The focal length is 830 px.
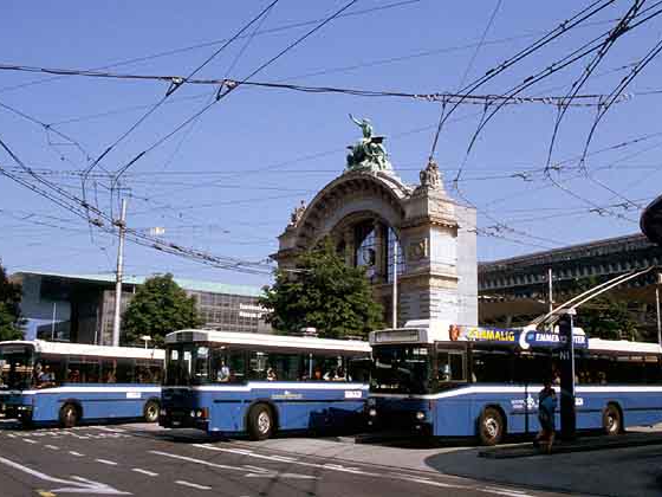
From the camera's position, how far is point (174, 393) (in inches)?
855

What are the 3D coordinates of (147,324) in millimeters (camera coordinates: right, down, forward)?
(-12357, 5127, 56107)

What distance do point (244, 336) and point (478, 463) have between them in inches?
302

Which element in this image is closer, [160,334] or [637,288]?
[160,334]

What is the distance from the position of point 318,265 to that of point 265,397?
78.9ft

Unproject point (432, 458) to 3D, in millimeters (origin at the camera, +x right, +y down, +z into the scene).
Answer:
(2207, 4582, 18169)

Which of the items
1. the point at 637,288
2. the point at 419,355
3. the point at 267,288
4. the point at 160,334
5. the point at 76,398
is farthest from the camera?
the point at 637,288

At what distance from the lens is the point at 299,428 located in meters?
23.1

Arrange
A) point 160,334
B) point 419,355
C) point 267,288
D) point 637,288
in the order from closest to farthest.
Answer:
1. point 419,355
2. point 267,288
3. point 160,334
4. point 637,288

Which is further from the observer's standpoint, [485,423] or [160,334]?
[160,334]

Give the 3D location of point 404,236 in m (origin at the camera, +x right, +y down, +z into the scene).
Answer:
(5.36, -0.90, 60.33)

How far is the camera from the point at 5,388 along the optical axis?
26025mm

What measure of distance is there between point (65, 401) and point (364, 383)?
940 cm

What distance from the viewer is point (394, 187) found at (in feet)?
203

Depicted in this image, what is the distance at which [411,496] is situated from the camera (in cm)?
1208

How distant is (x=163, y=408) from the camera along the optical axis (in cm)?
2202

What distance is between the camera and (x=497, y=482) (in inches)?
563

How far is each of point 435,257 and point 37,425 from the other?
3575 cm

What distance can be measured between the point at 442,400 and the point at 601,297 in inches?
1456

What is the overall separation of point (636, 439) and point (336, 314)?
84.2 feet

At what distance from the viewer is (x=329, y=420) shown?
2358 centimetres

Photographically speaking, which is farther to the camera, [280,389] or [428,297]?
[428,297]

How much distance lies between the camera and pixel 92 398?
87.8ft
